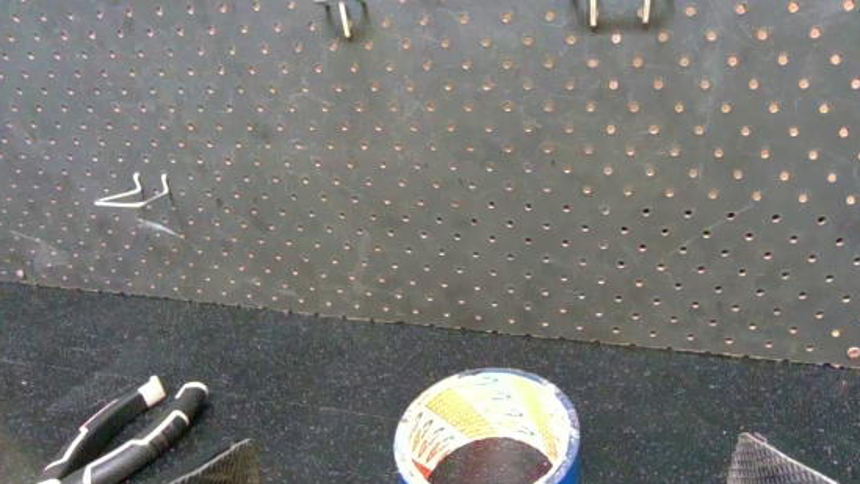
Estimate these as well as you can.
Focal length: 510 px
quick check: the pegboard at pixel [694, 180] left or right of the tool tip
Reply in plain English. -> Right, judging by the image.
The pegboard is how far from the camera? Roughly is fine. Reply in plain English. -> 0.31 m, roughly.
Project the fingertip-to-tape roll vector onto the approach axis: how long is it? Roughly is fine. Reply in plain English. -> 0.15 m from the fingertips.
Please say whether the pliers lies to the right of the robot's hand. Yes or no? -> no
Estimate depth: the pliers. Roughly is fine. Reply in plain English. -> Its depth is about 0.28 m.
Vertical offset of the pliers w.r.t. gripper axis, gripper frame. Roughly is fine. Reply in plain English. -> Moving 0.15 m down aligns it.
